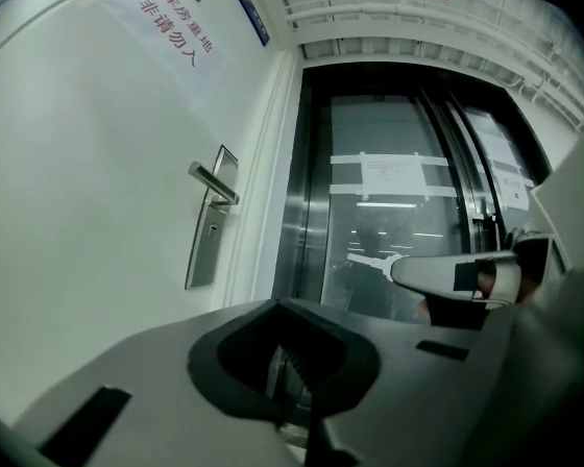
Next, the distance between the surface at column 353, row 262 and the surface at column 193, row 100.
About 29.4 in
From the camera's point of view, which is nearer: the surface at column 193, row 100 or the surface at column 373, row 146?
The surface at column 193, row 100
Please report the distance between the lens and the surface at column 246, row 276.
About 14.9 in
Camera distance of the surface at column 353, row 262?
About 26.2 in
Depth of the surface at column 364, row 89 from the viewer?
About 33.3 in
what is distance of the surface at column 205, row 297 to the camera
About 12.1 in
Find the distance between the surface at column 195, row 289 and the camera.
About 11.0 in
